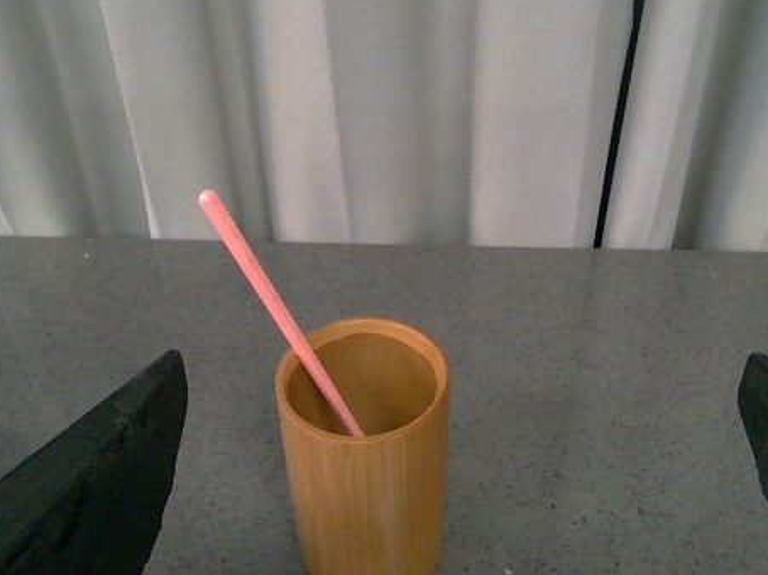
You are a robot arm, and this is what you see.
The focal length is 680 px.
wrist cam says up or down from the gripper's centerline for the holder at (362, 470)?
down

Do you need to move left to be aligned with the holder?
yes

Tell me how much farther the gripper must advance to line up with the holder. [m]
around 0.119 meters

